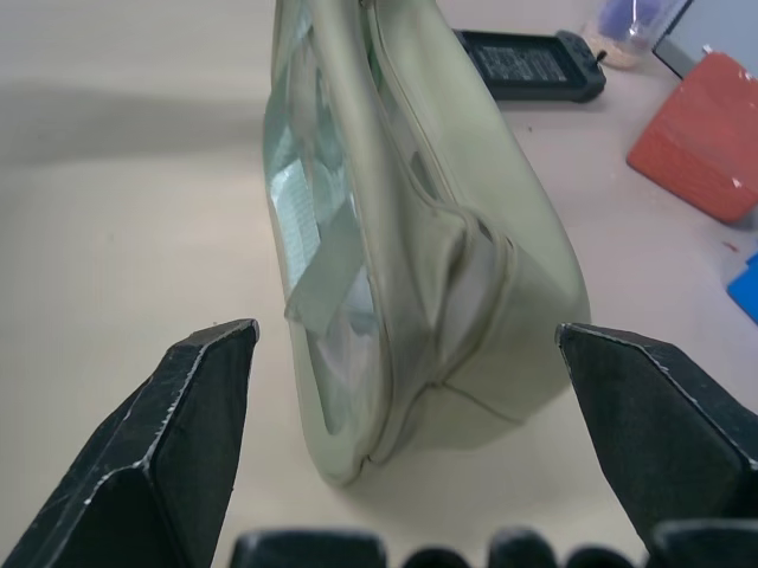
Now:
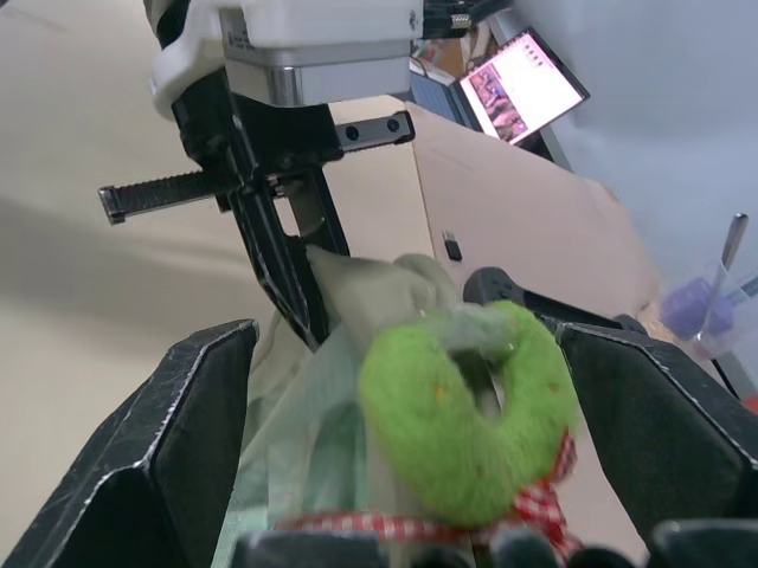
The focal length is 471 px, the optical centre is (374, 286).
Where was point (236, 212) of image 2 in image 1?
out of view
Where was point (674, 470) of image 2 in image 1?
on the gripper
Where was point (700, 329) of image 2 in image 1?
[632, 22]
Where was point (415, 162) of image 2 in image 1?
out of view
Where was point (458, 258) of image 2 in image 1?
hidden
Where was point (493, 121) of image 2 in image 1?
out of view
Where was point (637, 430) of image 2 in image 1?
on the gripper
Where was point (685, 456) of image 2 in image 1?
on the gripper
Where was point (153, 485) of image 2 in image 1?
on the gripper
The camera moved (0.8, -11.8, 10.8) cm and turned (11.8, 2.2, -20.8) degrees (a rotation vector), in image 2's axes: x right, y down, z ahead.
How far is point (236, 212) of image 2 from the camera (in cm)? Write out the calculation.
Match in image 1: out of view, so can't triangulate
Depth by eye ≈ 16.7 cm
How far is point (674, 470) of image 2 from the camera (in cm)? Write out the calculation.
Match in image 1: it moves with the camera, so can't triangulate
Depth by eye ≈ 6.8 cm
